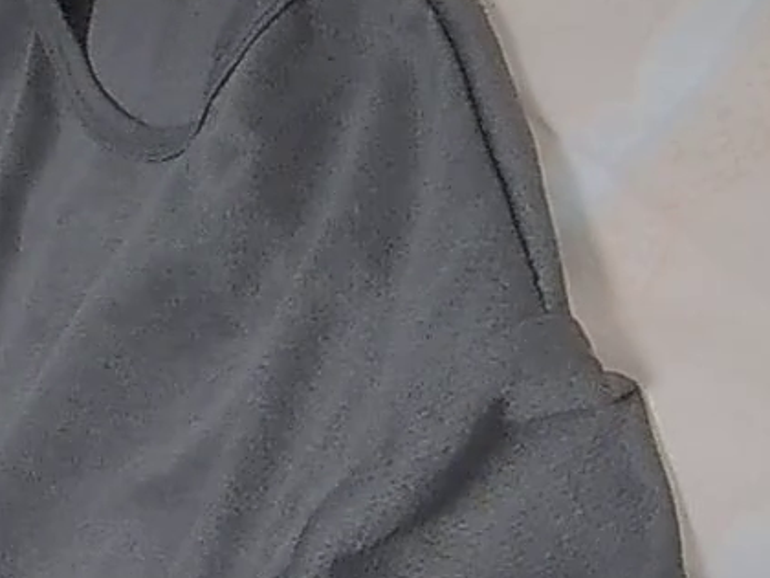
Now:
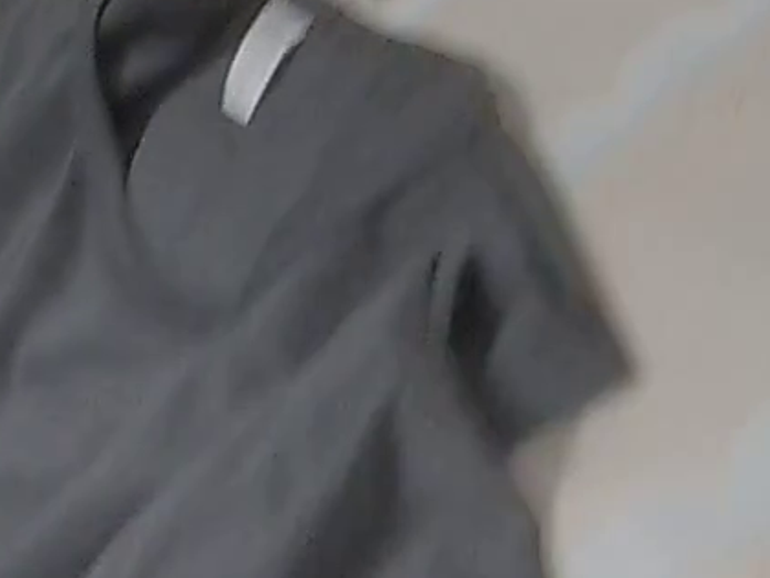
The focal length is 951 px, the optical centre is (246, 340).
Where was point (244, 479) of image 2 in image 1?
[257, 222]
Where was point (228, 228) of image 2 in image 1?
[189, 57]
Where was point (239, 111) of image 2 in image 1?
out of view
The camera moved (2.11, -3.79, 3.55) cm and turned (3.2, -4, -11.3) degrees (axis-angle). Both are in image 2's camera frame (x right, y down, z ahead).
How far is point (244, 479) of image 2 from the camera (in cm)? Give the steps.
Same point in image 1: (257, 222)
Lens distortion: small
Without the rotation = (257, 222) rotated by (-3.2, 4, 11.3) degrees = (341, 286)
Parallax in y = 286 - 479 = -193 px
Pixels from centre = 286 - 340 = -54 px
Depth = (focal length × move down - pixels from centre × move ahead) / parallax = (951 × (-3.79) - (-54) × 3.55) / (-193) = (-3604.29 - (-191.7)) / (-193) = -3412.59 / (-193) = 17.7 cm
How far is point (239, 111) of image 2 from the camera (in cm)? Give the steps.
Same point in image 1: out of view, so can't triangulate
Depth ≈ 25.2 cm
